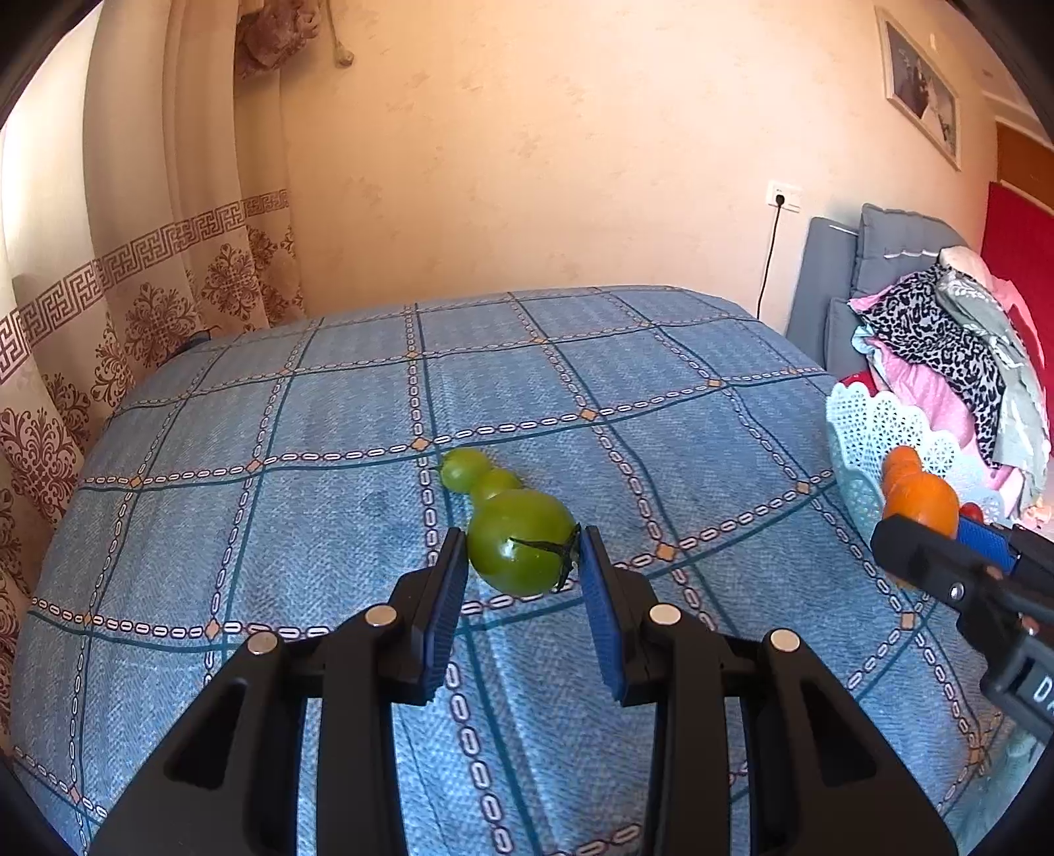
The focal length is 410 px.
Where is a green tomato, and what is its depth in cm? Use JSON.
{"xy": [495, 479], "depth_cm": 22.3}
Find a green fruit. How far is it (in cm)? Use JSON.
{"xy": [510, 518], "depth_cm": 11.4}
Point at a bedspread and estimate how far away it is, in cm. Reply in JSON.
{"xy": [261, 486], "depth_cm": 22.9}
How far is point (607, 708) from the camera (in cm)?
14.5
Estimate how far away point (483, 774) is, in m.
0.121
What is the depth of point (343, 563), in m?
0.199
